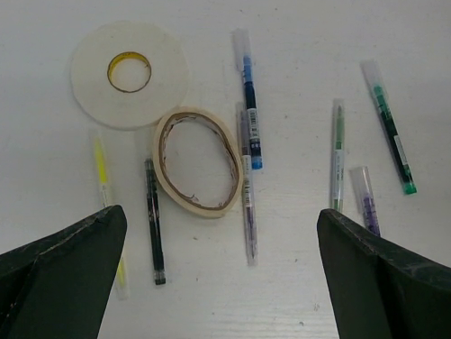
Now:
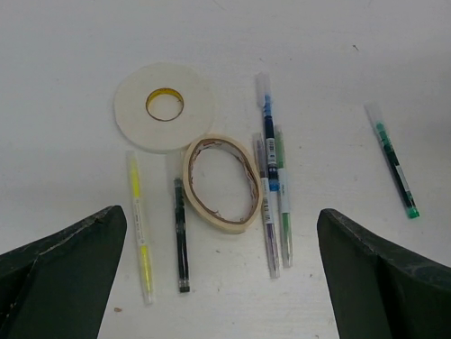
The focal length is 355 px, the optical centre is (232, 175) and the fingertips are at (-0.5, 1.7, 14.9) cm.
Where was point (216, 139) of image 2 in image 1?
[189, 112]
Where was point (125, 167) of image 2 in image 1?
[89, 148]
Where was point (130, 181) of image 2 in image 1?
[95, 165]
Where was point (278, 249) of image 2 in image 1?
[259, 234]
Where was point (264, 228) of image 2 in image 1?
[244, 212]
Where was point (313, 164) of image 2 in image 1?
[301, 136]
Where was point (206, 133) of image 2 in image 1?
[178, 106]
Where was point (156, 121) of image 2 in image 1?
[120, 92]
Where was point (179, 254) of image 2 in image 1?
[153, 244]
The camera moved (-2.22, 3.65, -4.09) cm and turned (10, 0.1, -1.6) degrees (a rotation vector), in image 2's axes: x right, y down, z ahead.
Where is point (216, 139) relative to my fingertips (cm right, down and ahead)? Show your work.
In image 1: (189, 112)
Lens distortion: small
With the camera's turn undone = (189, 112) rotated by (-10, -0.1, 1.6) degrees = (190, 173)
Parallax in y = 173 − 139 = 34 px
Pixels from centre = 173 − 175 = -2 px
Depth = (focal length × move down − pixels from centre × move ahead) / parallax = (355 × 3.65 − (-2) × (-4.09)) / 34 = (1295.75 − 8.18) / 34 = 1287.57 / 34 = 37.9 cm
Right of the camera = (x − centre x) × depth / focal length = (216 − 232) × 37.9 / 355 = -1.7 cm
Down from the camera = (y − centre y) × depth / focal length = (139 − 175) × 37.9 / 355 = -3.8 cm
From the fingertips = (right, down, depth) − fingertips = (-1.7, -3.8, 37.9) − (-0.5, 1.7, 14.9) = (-1.2, -5.5, 23.0) cm
If I closed now, would that point be between the fingertips? no
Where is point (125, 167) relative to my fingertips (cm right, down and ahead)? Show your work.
In image 1: (89, 148)
Lens distortion: small
With the camera's turn undone = (89, 148) rotated by (-10, -0.1, 1.6) degrees = (88, 206)
Parallax in y = 206 − 167 = 39 px
Pixels from centre = 206 − 175 = 31 px
Depth = (focal length × move down − pixels from centre × move ahead) / parallax = (355 × 3.65 − 31 × (-4.09)) / 39 = (1295.75 − (-126.79)) / 39 = 1422.54 / 39 = 36.5 cm
Right of the camera = (x − centre x) × depth / focal length = (125 − 232) × 36.5 / 355 = -11.0 cm
Down from the camera = (y − centre y) × depth / focal length = (167 − 175) × 36.5 / 355 = -0.8 cm
From the fingertips = (right, down, depth) − fingertips = (-11.0, -0.8, 36.5) − (-0.5, 1.7, 14.9) = (-10.5, -2.5, 21.6) cm
If I closed now, would that point be between the fingertips? no
